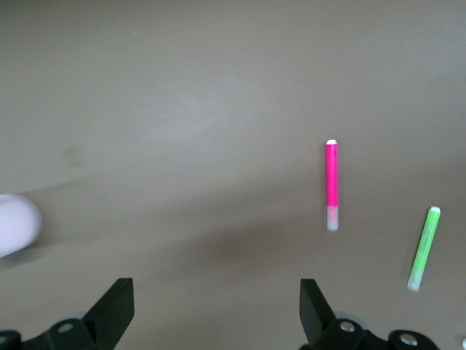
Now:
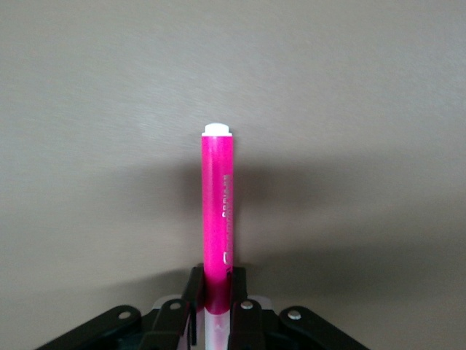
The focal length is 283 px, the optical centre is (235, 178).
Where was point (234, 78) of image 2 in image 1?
[308, 110]
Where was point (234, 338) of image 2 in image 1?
on the gripper
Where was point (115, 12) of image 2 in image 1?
[266, 92]
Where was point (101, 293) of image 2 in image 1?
[265, 197]
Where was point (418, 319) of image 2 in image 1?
[385, 193]
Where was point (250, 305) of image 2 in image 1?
on the gripper
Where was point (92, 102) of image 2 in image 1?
[259, 124]
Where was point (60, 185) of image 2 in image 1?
[248, 156]
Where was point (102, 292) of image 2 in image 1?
[265, 197]
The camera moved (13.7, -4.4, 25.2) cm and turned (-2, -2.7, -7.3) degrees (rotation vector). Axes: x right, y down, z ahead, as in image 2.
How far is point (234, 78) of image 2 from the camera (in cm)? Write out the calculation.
Match in image 1: (308, 110)
Lens distortion: small
Corrected for the turn = (308, 110) rotated by (2, 2.7, 7.3) degrees = (332, 109)
Parallax in x = 332 - 234 = 98 px
Pixels from centre = 332 - 235 = 97 px
Depth = (focal length × move right - pixels from centre × move ahead) / parallax = (283 × 13.7 - 97 × 25.2) / 98 = (3877.1 - 2444.4) / 98 = 1432.7 / 98 = 14.6 cm
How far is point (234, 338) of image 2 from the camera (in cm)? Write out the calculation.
Match in image 1: it moves with the camera, so can't triangulate
Estimated depth ≈ 9.0 cm
